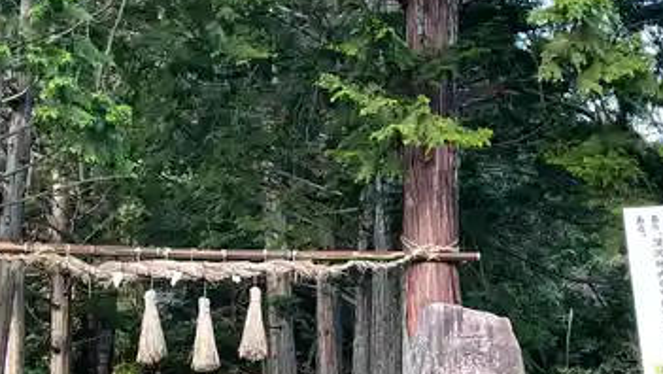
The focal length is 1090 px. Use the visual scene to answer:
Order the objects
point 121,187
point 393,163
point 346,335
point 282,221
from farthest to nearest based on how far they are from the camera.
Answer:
point 346,335, point 121,187, point 282,221, point 393,163

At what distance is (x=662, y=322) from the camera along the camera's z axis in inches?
247

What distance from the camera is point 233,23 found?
33.9ft

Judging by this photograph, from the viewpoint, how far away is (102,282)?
362 inches

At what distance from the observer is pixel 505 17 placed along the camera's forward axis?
11.0 meters

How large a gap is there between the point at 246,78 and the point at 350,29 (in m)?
1.63

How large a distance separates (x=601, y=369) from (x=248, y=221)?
4.00 meters

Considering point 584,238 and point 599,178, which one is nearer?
point 599,178

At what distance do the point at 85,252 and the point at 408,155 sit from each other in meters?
2.84

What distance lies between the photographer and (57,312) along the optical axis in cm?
1730

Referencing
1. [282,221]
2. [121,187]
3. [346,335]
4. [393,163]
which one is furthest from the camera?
[346,335]

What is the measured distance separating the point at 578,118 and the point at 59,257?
4.84 metres

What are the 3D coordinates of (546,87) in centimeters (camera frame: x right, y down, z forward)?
(199, -91, 1024)

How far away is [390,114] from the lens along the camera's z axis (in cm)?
870

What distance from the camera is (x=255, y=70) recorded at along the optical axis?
40.9 feet

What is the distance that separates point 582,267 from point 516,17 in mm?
5638

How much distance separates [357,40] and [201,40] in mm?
1961

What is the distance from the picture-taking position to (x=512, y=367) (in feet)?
22.7

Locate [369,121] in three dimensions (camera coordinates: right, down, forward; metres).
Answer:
(0.31, -0.54, 9.19)

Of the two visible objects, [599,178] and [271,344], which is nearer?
[599,178]

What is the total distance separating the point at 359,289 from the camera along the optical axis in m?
13.4

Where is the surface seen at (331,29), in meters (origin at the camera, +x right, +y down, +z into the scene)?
(0.00, -1.70, 11.88)

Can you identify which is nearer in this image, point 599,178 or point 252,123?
point 599,178
